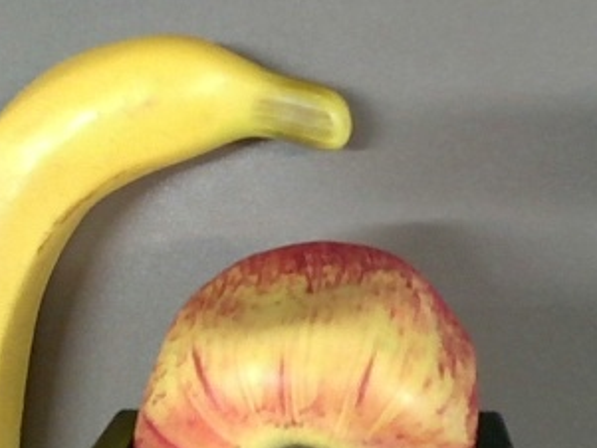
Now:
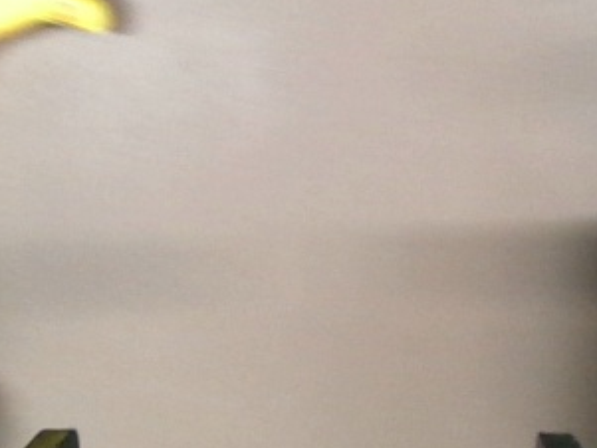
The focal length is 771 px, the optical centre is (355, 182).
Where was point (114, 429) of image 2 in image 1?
out of view
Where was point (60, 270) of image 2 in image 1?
out of view
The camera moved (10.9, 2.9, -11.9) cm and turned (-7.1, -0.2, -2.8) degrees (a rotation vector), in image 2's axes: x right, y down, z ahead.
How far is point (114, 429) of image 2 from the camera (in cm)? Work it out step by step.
Match in image 1: out of view, so can't triangulate
Depth by eye ≈ 38.2 cm
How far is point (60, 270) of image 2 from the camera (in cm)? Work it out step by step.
Match in image 1: out of view, so can't triangulate
Depth by eye ≈ 37.1 cm
